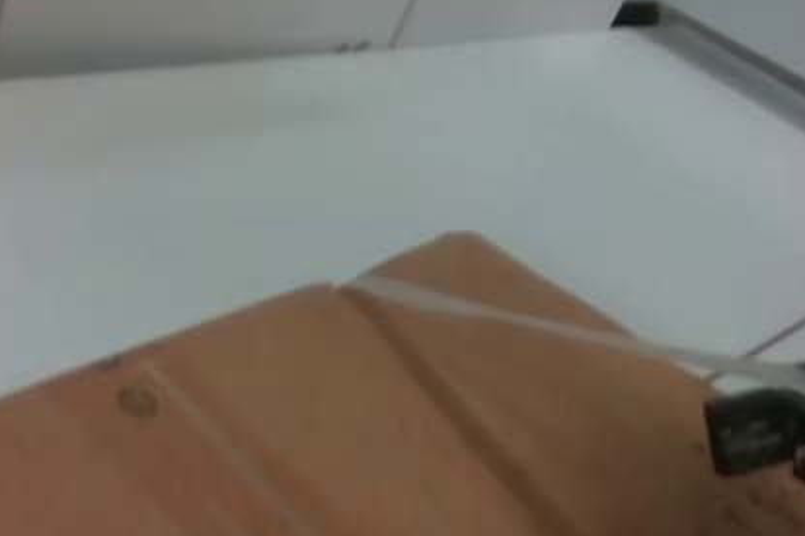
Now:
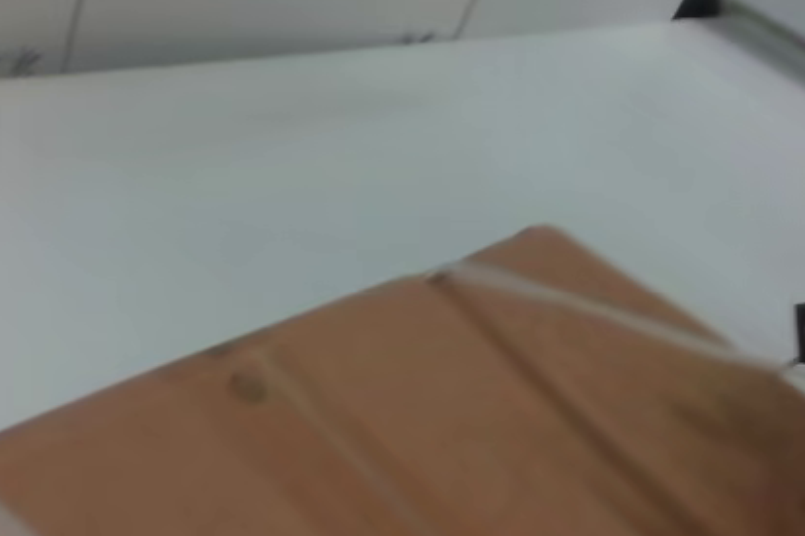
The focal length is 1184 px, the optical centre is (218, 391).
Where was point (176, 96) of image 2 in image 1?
[101, 104]
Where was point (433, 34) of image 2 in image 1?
[368, 42]
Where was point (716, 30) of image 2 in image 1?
[655, 39]
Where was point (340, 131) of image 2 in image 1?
[269, 140]
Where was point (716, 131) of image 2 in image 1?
[651, 140]
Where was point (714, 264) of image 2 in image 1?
[646, 273]
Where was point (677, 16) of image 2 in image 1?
[614, 25]
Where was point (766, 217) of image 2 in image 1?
[700, 226]
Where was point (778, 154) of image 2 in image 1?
[714, 163]
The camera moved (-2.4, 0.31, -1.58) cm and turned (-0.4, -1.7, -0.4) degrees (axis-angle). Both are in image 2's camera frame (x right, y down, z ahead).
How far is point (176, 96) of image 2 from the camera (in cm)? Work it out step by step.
Match in image 1: (101, 104)
Lens distortion: small
With the camera's turn undone = (101, 104) rotated by (0.4, 1.7, 0.4) degrees = (138, 95)
Disparity in x = 138 - 176 = -38 px
Pixels from centre = 138 - 218 = -80 px
Depth = (focal length * move right - pixels from centre * move ahead) / disparity = (1184 * (-2.4) - (-80) * (-1.58)) / (-38) = (-2841.6 - 126.4) / (-38) = -2968 / (-38) = 78.1 cm
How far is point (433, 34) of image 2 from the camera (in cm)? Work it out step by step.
Match in image 1: (368, 42)
Lens distortion: small
With the camera's turn undone = (368, 42) rotated by (0.4, 1.7, 0.4) degrees = (407, 33)
Disparity in x = 407 - 433 = -26 px
Pixels from centre = 407 - 218 = 189 px
Depth = (focal length * move right - pixels from centre * move ahead) / disparity = (1184 * (-2.4) - 189 * (-1.58)) / (-26) = (-2841.6 - (-298.62)) / (-26) = -2542.98 / (-26) = 97.8 cm
